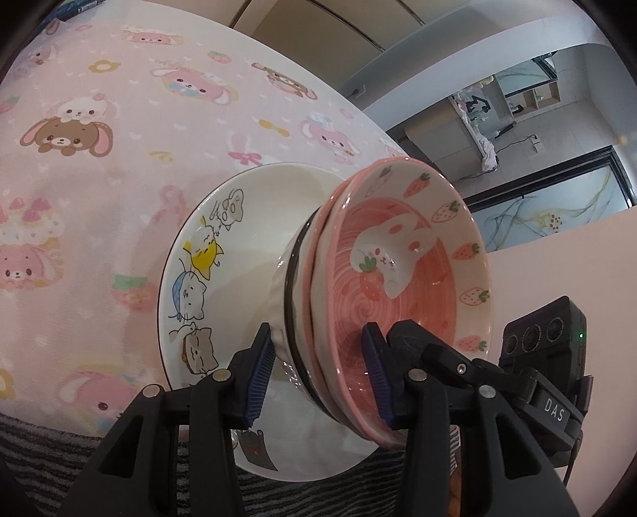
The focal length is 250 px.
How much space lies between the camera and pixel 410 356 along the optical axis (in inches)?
3.76

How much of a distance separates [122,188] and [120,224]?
0.026 m

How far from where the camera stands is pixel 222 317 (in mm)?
122

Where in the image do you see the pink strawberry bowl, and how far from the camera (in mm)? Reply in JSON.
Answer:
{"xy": [402, 279], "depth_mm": 140}

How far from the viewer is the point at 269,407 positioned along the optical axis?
125mm

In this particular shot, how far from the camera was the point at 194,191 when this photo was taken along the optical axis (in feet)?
0.490

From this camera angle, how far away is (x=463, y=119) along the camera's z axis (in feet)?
3.566

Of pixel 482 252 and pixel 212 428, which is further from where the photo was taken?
pixel 482 252

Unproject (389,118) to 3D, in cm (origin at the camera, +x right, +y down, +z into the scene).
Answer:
(43.0, -87.9, 122.8)

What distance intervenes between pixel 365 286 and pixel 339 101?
12.32 inches

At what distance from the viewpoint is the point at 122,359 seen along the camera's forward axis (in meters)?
0.098

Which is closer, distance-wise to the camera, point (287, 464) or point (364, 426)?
point (364, 426)

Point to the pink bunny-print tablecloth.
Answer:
(99, 160)

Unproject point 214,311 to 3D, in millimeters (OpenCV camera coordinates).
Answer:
(-53, 24, 118)

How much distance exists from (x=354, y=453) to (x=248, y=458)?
77 mm

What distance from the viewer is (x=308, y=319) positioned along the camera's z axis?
7.4 cm

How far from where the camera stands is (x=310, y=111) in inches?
10.04

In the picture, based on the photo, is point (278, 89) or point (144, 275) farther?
point (278, 89)

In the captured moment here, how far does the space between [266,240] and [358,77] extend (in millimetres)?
1699
